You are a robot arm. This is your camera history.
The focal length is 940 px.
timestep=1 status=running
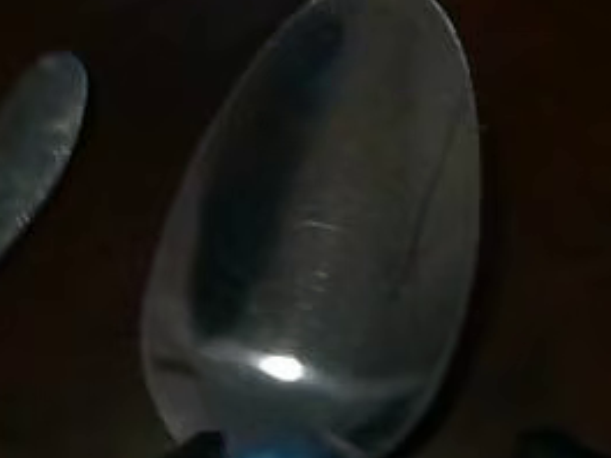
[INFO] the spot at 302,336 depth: 11 cm
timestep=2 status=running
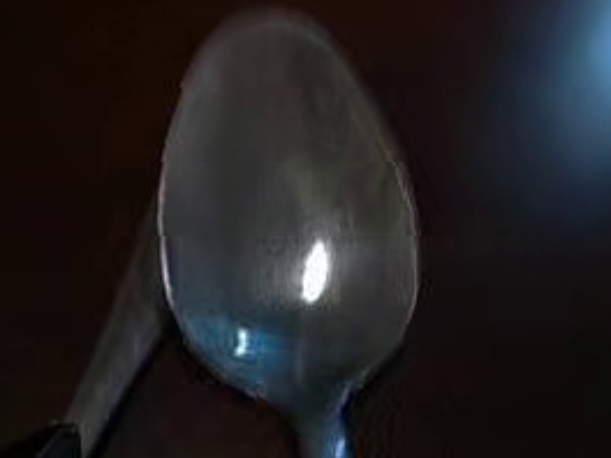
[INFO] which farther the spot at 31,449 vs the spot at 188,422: The spot at 188,422
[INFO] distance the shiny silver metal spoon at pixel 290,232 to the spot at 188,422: 3 cm
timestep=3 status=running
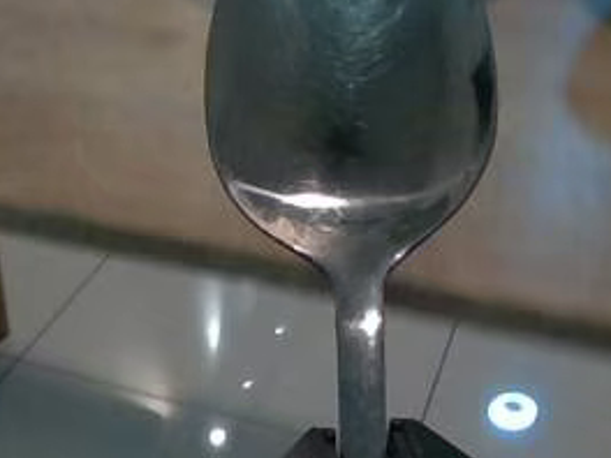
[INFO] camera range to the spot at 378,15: 13 cm
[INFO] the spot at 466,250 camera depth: 28 cm
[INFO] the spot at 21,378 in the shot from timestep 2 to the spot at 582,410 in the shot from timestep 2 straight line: 8 cm
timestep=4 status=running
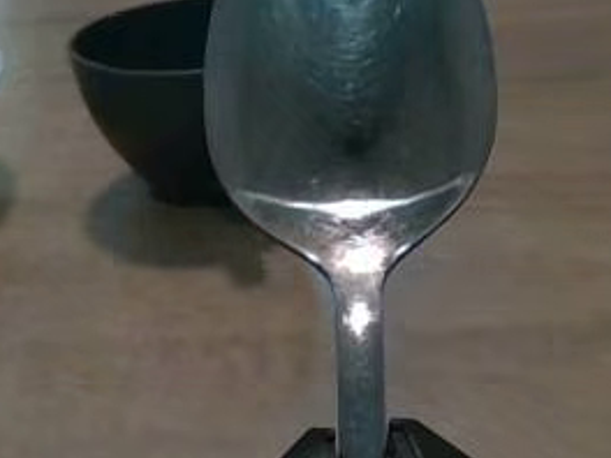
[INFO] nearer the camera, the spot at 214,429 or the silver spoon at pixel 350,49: The silver spoon at pixel 350,49
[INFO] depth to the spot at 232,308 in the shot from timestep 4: 34 cm
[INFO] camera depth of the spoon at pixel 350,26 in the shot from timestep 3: 13 cm
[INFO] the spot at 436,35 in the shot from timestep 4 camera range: 13 cm
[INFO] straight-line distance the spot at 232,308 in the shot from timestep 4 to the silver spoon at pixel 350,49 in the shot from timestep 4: 22 cm
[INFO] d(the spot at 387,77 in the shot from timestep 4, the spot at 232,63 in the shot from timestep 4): 2 cm
